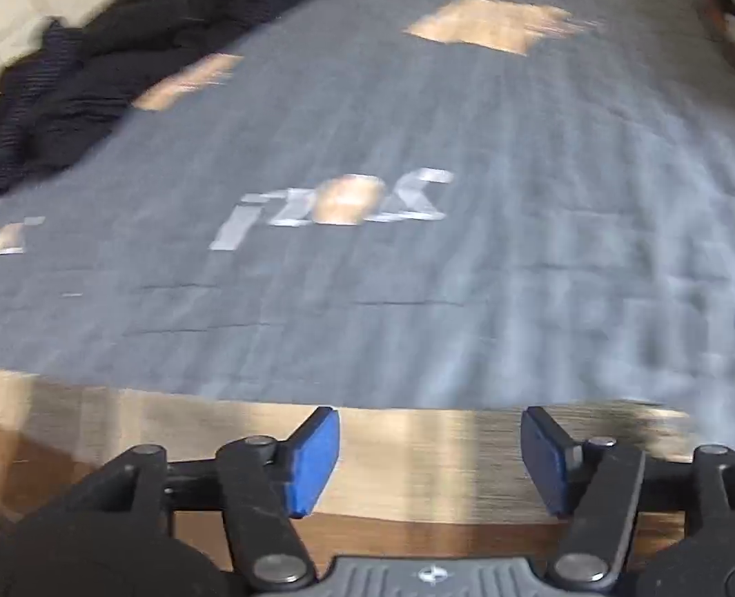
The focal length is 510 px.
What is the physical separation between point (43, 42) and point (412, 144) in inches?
30.68

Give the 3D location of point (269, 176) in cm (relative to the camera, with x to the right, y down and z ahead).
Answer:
(-10.2, -12.4, 51.0)

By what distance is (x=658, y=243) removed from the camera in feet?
1.082

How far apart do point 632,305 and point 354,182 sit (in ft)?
0.887

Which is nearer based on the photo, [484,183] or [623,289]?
[623,289]

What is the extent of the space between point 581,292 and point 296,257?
0.227m

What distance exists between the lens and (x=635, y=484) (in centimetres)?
7.2

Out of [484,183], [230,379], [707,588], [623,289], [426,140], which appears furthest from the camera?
[426,140]

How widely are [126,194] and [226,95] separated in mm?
215

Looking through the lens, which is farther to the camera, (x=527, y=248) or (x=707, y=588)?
(x=527, y=248)

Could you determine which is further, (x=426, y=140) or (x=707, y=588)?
(x=426, y=140)

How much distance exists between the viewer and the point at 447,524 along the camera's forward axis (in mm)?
243

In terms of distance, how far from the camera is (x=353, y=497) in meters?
0.264

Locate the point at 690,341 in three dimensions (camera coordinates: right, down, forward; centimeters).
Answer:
(20.2, 2.8, 27.7)

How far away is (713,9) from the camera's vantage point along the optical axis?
0.523 metres

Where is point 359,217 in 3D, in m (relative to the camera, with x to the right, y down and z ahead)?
(-0.007, -0.068, 0.434)

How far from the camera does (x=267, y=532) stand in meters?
0.066

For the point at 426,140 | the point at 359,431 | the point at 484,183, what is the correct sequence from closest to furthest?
the point at 359,431
the point at 484,183
the point at 426,140

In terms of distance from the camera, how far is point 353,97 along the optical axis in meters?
0.578

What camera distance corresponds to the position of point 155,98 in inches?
30.56

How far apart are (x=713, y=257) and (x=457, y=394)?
0.209m

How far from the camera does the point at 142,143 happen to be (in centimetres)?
66.0

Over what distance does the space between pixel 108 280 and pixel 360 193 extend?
0.272 m
